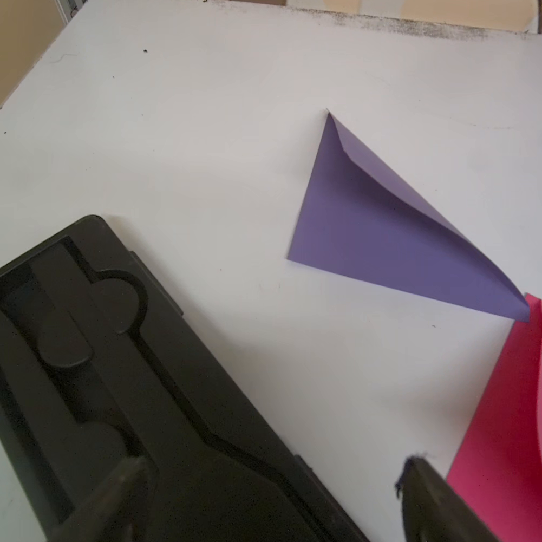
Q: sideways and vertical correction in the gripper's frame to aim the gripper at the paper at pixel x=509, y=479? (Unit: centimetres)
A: right 10.9 centimetres, down 6.9 centimetres
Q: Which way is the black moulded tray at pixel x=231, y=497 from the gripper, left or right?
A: left
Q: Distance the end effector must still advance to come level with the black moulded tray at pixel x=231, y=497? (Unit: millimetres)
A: 33 millimetres
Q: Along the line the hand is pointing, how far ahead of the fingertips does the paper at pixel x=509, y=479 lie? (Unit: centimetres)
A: 4.7 centimetres
